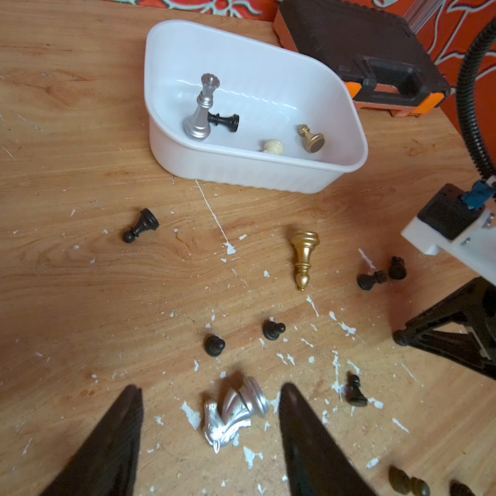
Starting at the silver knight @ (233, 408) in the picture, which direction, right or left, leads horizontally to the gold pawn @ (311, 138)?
right
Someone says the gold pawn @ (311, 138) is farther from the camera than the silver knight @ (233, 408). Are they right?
yes
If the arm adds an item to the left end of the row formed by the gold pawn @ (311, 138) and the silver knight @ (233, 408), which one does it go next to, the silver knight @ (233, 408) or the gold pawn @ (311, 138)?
the silver knight
